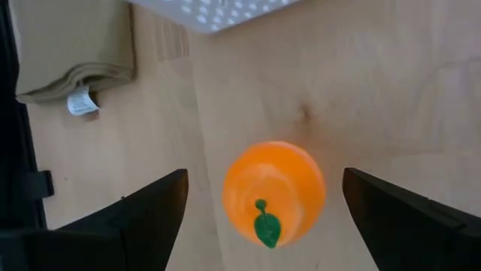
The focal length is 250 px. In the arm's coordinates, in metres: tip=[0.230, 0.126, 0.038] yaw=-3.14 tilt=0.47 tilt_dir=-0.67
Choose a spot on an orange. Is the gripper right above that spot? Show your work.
Orange: pixel (274, 187)
Going straight down, the gripper lands at: (265, 178)
Gap right in the image ~ 0.005 m
Gap up in the image ~ -0.003 m
Image right, in the arm's axes = (cos(yaw), sin(yaw)) = (cos(-3.14), sin(-3.14)) = (-1.000, -0.002)
Image up, in the arm's axes = (-sin(yaw), cos(yaw)) = (0.002, -1.000)
Move = gap right * image right + gap up * image up = 0.005 * (-1.000, -0.002) + (-0.003) * (0.002, -1.000) = (-0.005, 0.003) m
Target = tip + move = (0.230, 0.126) + (-0.005, 0.003) = (0.225, 0.129) m
Distance to move = sqrt((-0.005)**2 + 0.003**2) = 0.006 m
Lined up (within 0.02 m)? 0.006 < 0.02, so yes
